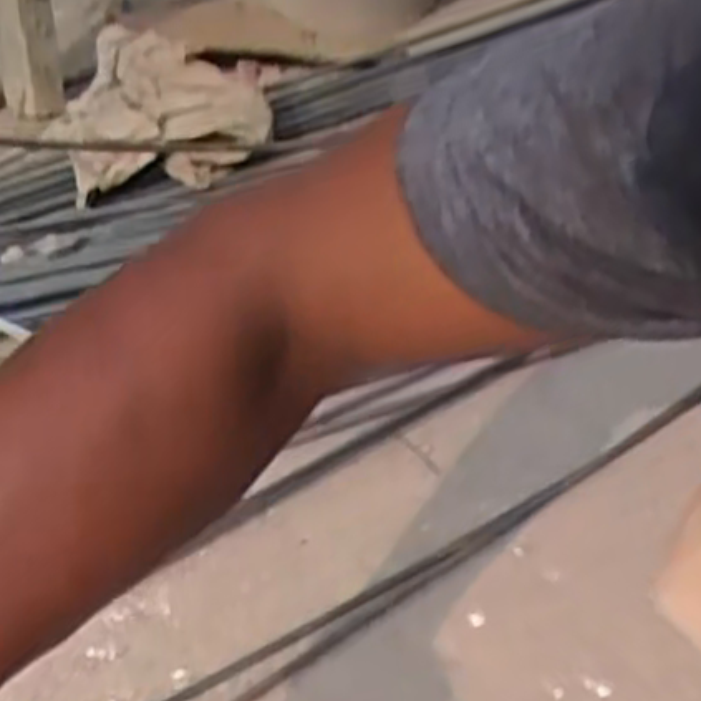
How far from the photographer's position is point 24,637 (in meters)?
0.34

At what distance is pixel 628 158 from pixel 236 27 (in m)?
0.96

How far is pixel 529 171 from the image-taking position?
0.29 meters

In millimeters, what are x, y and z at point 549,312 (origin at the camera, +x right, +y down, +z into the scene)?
(49, -9, 296)

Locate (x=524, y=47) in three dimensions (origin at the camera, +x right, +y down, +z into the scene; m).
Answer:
(0.045, -0.078, 0.306)

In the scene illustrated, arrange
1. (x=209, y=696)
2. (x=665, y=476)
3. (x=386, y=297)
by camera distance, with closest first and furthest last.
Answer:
(x=386, y=297), (x=209, y=696), (x=665, y=476)

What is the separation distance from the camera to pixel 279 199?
1.168ft

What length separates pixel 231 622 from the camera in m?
0.77

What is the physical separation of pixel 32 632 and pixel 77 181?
738 mm

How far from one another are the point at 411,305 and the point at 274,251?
0.04 metres

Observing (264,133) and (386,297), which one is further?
(264,133)

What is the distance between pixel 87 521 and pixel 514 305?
0.455ft

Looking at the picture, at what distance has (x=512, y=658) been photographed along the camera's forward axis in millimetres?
717

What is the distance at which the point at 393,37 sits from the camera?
3.758 feet

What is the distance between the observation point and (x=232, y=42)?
115.9 cm

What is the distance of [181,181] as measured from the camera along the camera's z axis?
1.04 meters

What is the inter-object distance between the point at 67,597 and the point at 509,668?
0.42 metres

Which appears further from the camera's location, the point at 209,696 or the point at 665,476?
the point at 665,476

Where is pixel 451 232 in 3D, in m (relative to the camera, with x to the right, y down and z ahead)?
(0.026, -0.030, 0.303)

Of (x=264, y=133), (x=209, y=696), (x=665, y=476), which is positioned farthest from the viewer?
(x=264, y=133)

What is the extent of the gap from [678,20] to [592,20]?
0.118 ft

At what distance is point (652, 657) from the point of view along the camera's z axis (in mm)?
702

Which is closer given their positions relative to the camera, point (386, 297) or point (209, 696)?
point (386, 297)
